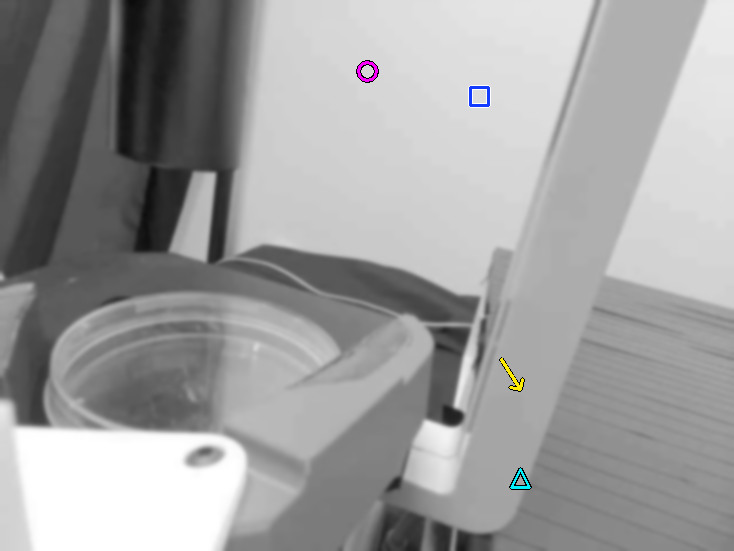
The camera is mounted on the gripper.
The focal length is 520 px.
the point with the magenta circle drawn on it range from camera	765 mm
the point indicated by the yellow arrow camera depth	161 mm
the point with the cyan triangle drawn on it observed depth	171 mm
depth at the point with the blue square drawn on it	738 mm
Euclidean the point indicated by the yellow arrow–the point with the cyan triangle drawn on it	33 mm
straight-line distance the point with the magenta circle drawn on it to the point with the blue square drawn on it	169 mm
